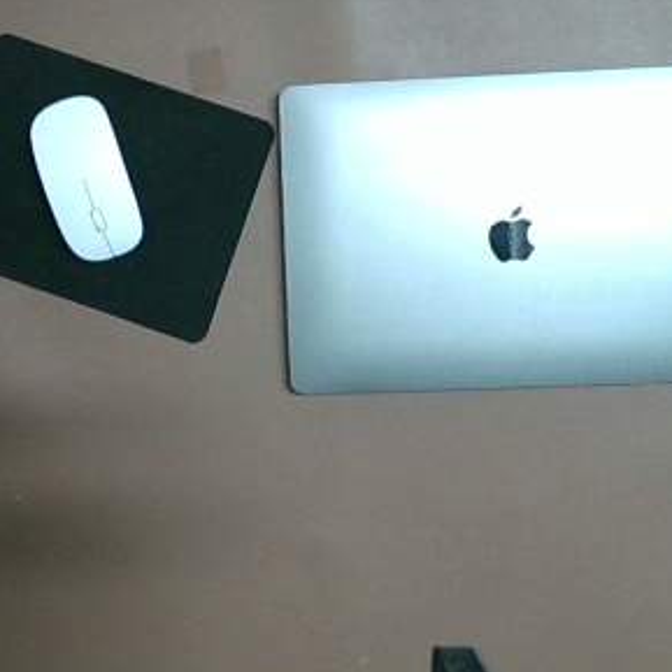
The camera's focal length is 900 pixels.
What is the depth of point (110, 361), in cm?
64.4
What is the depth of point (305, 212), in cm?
61.6
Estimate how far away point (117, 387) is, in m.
0.646
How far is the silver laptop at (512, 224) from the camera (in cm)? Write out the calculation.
True size ≈ 21.0 cm
Opposite edges: (507, 75), (519, 386)
Size in pixels = sqrt((519 - 507)^2 + (386 - 75)^2) = 311 px
Distance from the camera = focal length * true size / size in pixels = 900 * 21.0 / 311 = 60.8 cm
